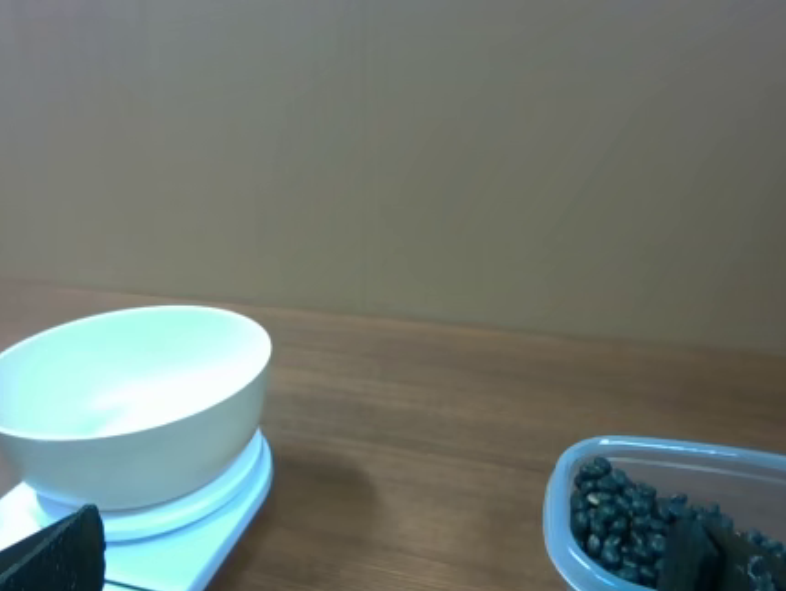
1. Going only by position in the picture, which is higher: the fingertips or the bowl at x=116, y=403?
The bowl at x=116, y=403 is higher in the picture.
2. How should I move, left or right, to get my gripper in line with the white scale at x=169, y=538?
Left, no doubt.
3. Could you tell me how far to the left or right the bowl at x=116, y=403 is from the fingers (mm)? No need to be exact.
I'd say 191 millimetres left.
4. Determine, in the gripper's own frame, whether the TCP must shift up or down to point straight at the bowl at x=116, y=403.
To aim directly at the bowl at x=116, y=403, the end effector must shift, in its own frame, down.
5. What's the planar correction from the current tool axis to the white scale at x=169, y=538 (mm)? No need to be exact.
The gripper should go 124 millimetres left and 168 millimetres down.
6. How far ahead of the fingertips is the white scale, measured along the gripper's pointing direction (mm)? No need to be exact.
About 173 millimetres along the axis.
